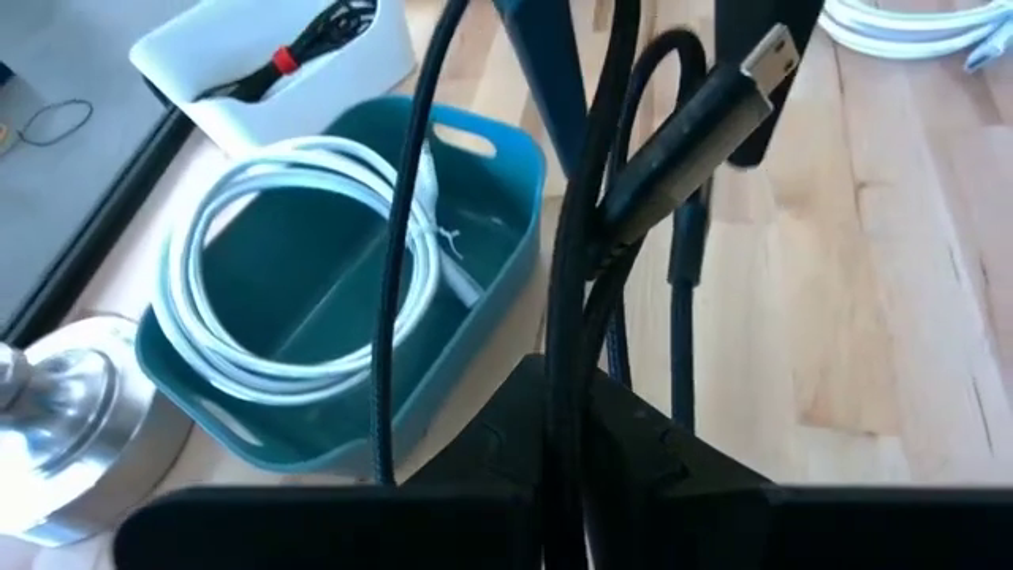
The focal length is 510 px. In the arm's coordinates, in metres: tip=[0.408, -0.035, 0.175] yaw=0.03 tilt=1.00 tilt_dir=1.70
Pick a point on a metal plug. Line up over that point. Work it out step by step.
Metal plug: at (773, 57)
Going straight down, the gripper lands at: (558, 379)
Offset right in the image ≈ 0.043 m
Offset up in the image ≈ 0.037 m
Image right, in the arm's axes = (cos(yaw), sin(yaw)) = (cos(0.03), sin(0.03)) = (1.000, 0.030)
Image up, in the arm's axes = (-sin(yaw), cos(yaw)) = (-0.030, 1.000)
Move = offset right × image right + offset up × image up = 0.043 × (1.000, 0.030) + 0.037 × (-0.030, 1.000) = (0.042, 0.038) m
Target = tip + move = (0.408, -0.035) + (0.042, 0.038) = (0.450, 0.003) m
Distance to move = √(0.042² + 0.038²) = 0.057 m
Lined up to begin with (within 0.02 m)? 0.057 ≥ 0.02, so no
